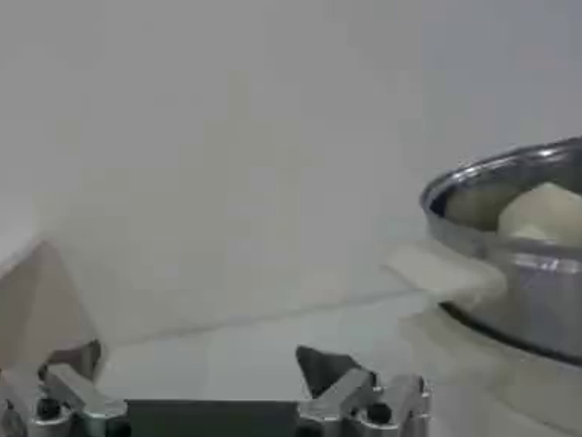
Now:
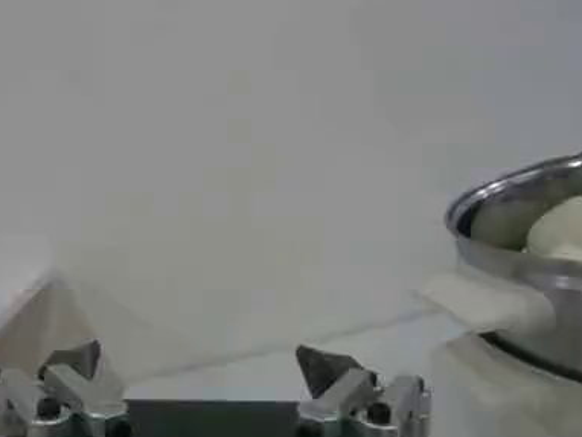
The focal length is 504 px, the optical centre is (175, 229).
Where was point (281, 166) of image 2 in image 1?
[271, 142]
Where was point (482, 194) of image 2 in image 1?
[457, 177]
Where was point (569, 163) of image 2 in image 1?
[540, 152]
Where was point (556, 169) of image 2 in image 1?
[528, 157]
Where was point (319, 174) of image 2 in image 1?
[308, 151]
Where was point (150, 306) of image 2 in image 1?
[137, 273]
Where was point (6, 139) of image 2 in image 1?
[2, 101]
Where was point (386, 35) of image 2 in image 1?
[382, 16]
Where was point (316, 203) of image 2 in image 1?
[303, 179]
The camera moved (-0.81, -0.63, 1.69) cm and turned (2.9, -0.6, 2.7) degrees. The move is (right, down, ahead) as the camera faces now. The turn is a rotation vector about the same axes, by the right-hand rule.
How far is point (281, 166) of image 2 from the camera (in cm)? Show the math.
Match in image 1: (271, 142)
Lens distortion: small
Without the rotation = (271, 142) rotated by (-2.9, 0.6, -2.7) degrees = (272, 163)
Parallax in x = 272 − 281 = -9 px, too small to triangulate
Depth ≈ 67.2 cm
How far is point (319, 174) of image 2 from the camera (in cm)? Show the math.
Match in image 1: (308, 151)
Lens distortion: small
Without the rotation = (308, 151) rotated by (-2.9, 0.6, -2.7) degrees = (310, 170)
Parallax in x = 310 − 319 = -9 px, too small to triangulate
Depth ≈ 66.8 cm
